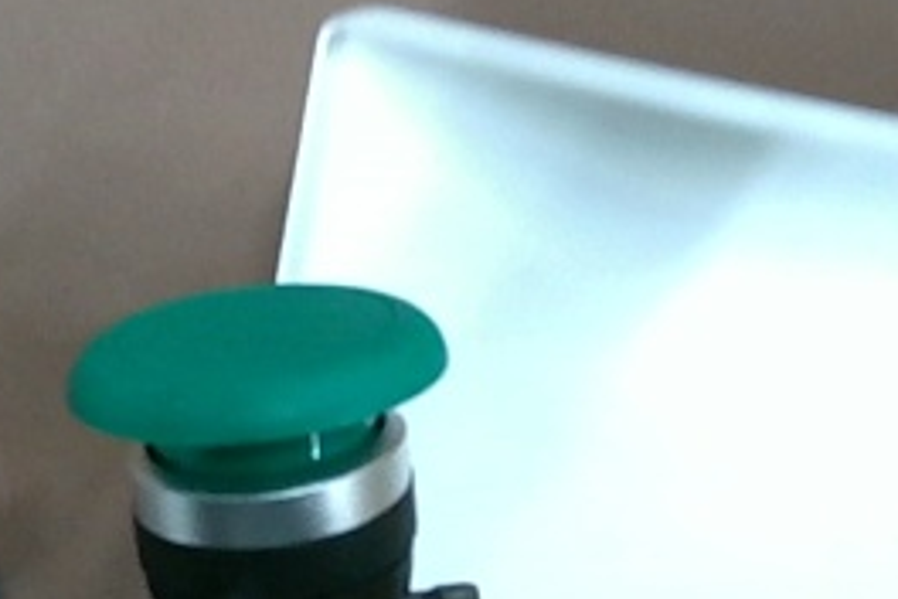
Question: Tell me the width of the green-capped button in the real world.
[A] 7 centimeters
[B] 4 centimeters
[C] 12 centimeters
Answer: [B]

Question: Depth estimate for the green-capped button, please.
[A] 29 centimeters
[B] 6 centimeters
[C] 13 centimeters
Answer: [C]

